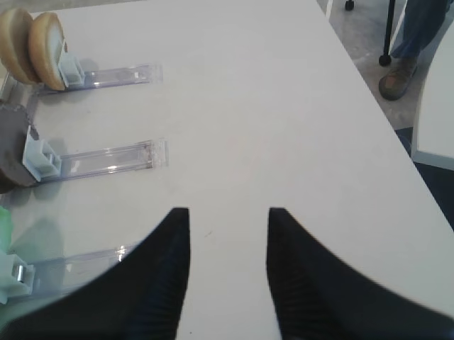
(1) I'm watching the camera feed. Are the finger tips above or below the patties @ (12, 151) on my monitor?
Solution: Below
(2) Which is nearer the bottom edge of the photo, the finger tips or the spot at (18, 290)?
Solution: The spot at (18, 290)
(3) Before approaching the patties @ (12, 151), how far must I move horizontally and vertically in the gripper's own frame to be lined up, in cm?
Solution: Left: 20.7 centimetres, down: 4.3 centimetres
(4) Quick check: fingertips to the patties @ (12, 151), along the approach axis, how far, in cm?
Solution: Roughly 21.8 centimetres
